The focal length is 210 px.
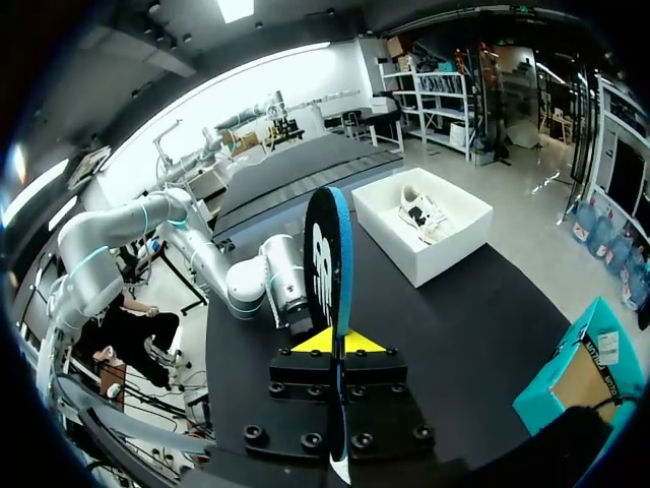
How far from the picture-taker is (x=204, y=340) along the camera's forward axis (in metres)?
1.513

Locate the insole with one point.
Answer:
[328, 264]

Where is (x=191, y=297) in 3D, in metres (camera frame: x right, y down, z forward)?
(-1.703, 0.542, 1.986)

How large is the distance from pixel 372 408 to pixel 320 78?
196.23 inches

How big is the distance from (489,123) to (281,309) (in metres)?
3.717

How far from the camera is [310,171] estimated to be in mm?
1418

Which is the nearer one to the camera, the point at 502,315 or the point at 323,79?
the point at 502,315

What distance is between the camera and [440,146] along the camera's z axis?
130.51 inches

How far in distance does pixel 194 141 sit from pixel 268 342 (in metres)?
4.731

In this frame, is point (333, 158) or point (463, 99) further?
point (463, 99)

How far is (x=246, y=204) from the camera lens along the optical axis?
1.312 meters

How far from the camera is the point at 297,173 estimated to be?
1.462m

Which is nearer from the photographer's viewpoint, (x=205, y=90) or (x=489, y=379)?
(x=489, y=379)

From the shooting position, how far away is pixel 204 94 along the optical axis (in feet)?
9.279

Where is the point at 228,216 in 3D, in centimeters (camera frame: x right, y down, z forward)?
(-74.9, -23.0, 128.4)

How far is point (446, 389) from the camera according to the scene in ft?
1.113

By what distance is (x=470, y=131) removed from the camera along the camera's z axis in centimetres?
243.9

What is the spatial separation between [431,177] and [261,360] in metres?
0.816
